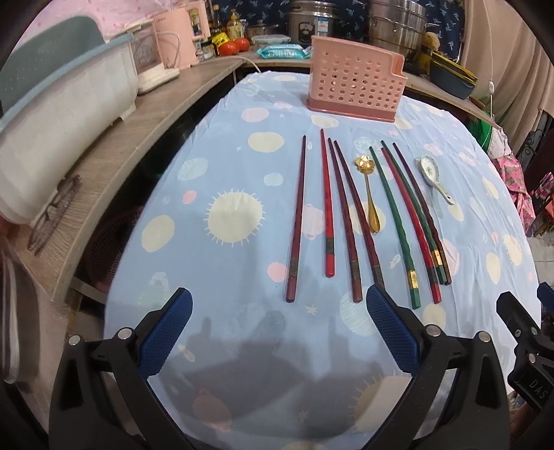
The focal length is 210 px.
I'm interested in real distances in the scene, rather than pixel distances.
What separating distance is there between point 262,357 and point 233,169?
0.216 m

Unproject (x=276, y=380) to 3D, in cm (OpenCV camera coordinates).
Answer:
(-0.1, 12.4, 13.7)

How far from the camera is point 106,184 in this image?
200mm

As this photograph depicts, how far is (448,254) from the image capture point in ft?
0.629

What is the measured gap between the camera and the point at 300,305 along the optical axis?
0.567 ft

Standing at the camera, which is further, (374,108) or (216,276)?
(374,108)

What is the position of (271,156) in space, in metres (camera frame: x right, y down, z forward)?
(-0.008, -0.091, 0.277)

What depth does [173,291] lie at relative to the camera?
0.178 meters

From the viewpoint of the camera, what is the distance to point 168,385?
0.416 feet

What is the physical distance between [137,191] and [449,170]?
2.305 ft

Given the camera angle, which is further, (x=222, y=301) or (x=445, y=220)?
(x=445, y=220)

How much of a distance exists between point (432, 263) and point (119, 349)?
10.26 inches

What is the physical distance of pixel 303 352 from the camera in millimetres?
150

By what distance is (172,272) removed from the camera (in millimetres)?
189

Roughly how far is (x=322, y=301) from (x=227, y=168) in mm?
197

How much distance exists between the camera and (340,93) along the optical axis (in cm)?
31.8

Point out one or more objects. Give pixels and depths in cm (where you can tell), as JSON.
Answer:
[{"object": "pink kettle", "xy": [173, 35]}, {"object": "gold spoon", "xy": [369, 194], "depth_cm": 24.1}, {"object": "pale tub", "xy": [59, 114]}, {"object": "white ceramic spoon", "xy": [433, 173], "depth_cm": 26.2}, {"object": "wooden counter", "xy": [139, 138], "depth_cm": 25.3}, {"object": "blue dotted tablecloth", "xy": [225, 173], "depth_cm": 26.0}]

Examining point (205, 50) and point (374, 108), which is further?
point (205, 50)
